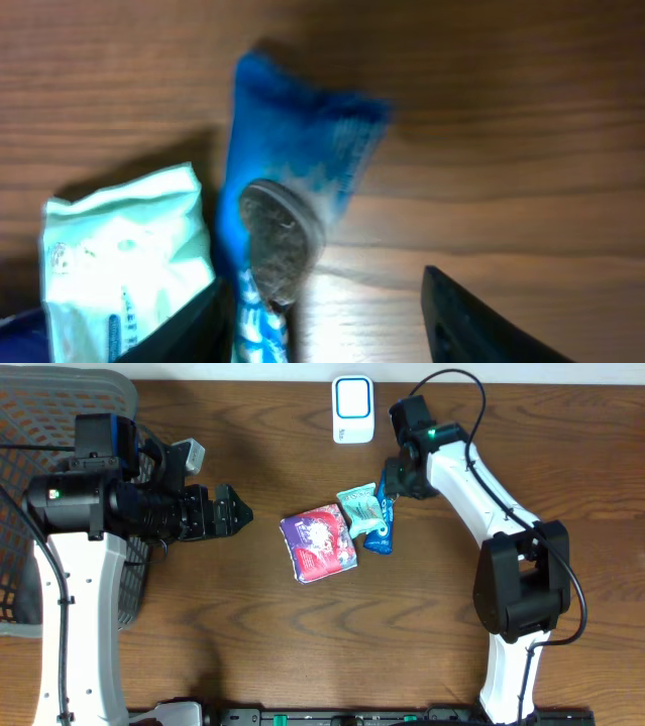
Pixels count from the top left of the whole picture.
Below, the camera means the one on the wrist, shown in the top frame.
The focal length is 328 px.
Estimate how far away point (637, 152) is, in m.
0.143
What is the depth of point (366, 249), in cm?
15.5
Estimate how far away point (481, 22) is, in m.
0.134
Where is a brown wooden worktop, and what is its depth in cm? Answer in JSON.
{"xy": [504, 121], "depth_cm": 14.2}
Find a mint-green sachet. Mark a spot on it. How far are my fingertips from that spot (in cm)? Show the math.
Where the fingertips would meet: pixel (319, 300), depth ≈ 9.5 cm
Mint-green sachet: pixel (122, 253), depth ≈ 12.7 cm
Ahead = object depth - fingertip depth = 12.7 - 9.5 = 3.2 cm
Right of the fingertips ≈ -7.7 cm
Down from the fingertips ≈ -0.6 cm
Straight-line distance = √(ahead² + right² + down²) = √(3.2² + (-7.7)² + (-0.6)²) = 8.4 cm
